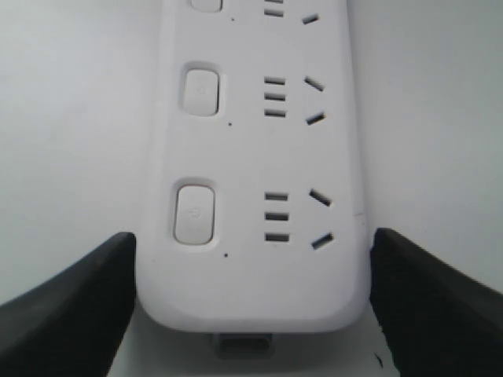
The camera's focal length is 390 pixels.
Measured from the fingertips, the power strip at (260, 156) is 37 millimeters away.
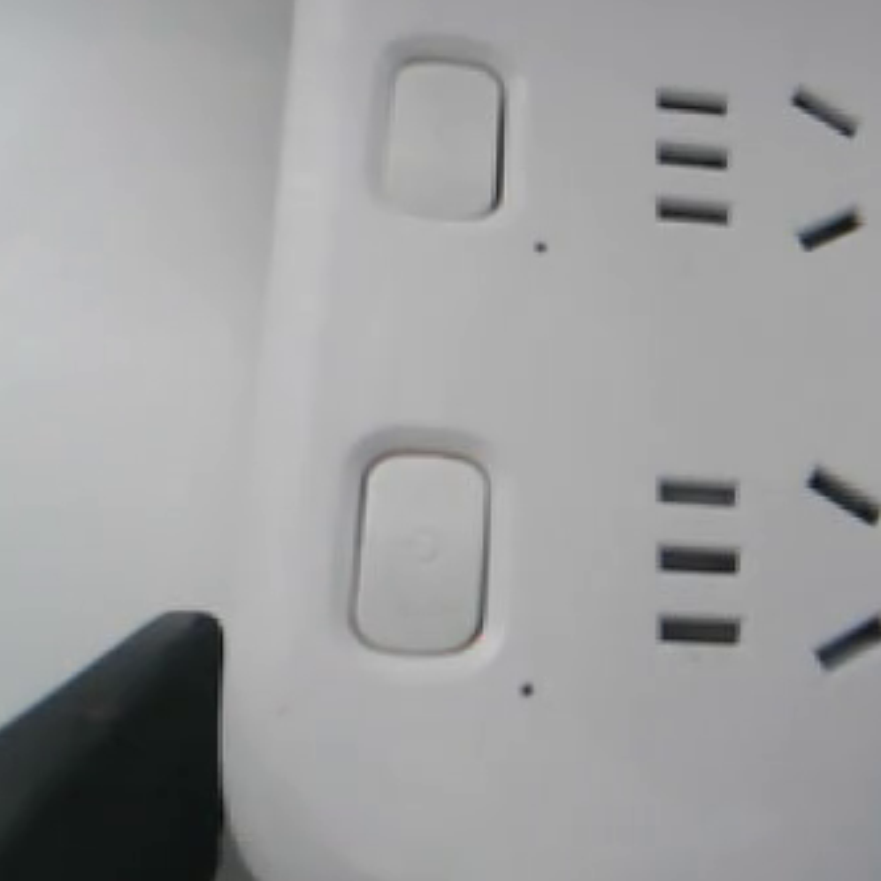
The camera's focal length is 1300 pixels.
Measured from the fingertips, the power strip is 8 millimeters away.
